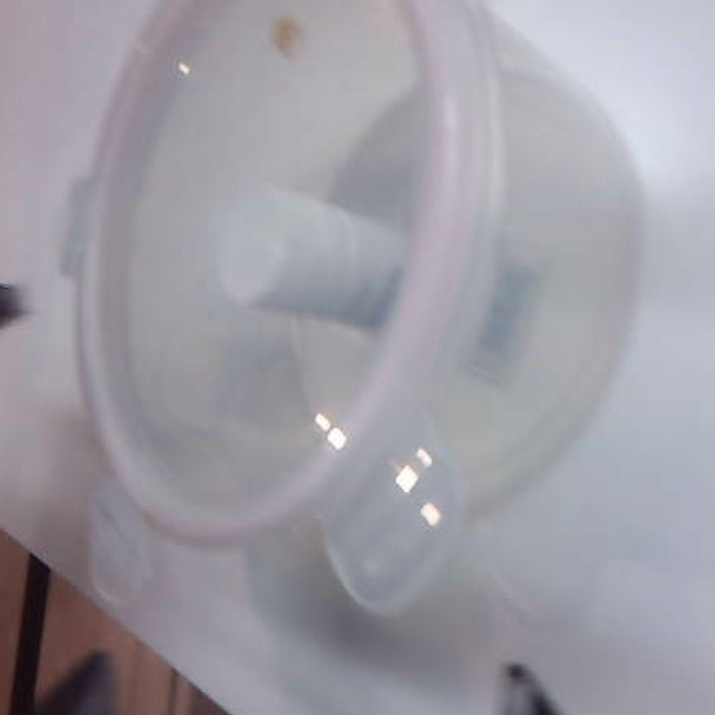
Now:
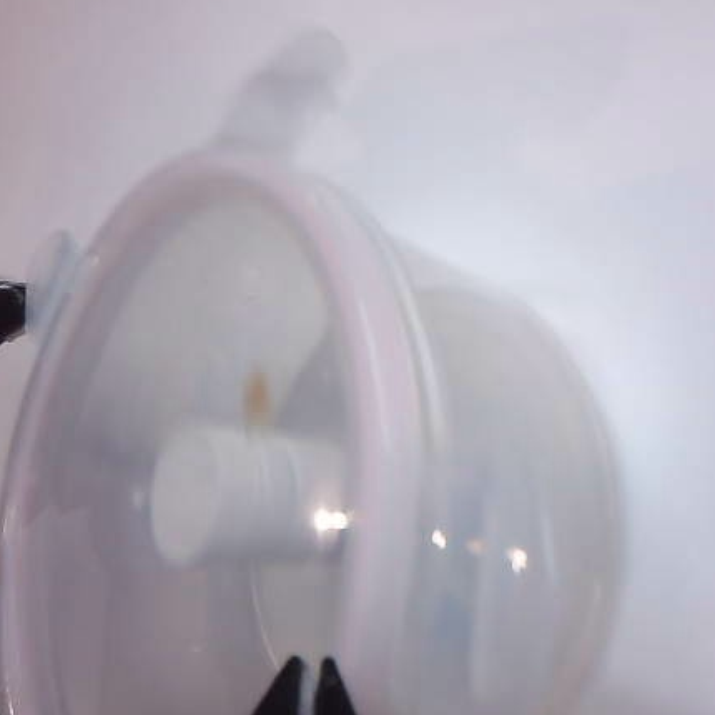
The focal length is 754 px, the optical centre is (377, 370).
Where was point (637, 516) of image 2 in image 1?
[632, 362]
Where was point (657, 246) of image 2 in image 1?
[650, 125]
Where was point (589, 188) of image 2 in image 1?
[589, 78]
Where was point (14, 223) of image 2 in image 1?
[23, 161]
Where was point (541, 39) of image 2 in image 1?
out of view
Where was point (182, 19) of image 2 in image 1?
out of view
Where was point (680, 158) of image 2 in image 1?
[671, 44]
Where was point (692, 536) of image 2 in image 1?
[679, 372]
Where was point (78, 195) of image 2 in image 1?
[90, 127]
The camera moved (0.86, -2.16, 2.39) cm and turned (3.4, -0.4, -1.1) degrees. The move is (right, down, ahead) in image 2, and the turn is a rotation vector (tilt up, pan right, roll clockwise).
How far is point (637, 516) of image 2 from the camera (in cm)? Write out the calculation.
In image 1: (632, 362)
Lens distortion: small
Corrected for the turn = (632, 362) rotated by (-3.4, 0.4, 1.1) degrees = (638, 412)
Shift in y = 412 − 516 = -104 px
Pixels from centre = 412 − 370 = 42 px
Depth = (focal length × move down − pixels from centre × move ahead) / shift = (754 × (-2.16) − 42 × 2.39) / (-104) = (-1628.64 − 100.38) / (-104) = -1729.02 / (-104) = 16.6 cm
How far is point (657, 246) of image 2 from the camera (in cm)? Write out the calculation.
In image 1: (650, 125)
Lens distortion: small
Corrected for the turn = (650, 125) rotated by (-3.4, 0.4, 1.1) degrees = (655, 178)
Shift in y = 178 − 246 = -68 px
Pixels from centre = 178 − 370 = -192 px
Depth = (focal length × move down − pixels from centre × move ahead) / shift = (754 × (-2.16) − (-192) × 2.39) / (-68) = (-1628.64 − (-458.88)) / (-68) = -1169.76 / (-68) = 17.2 cm
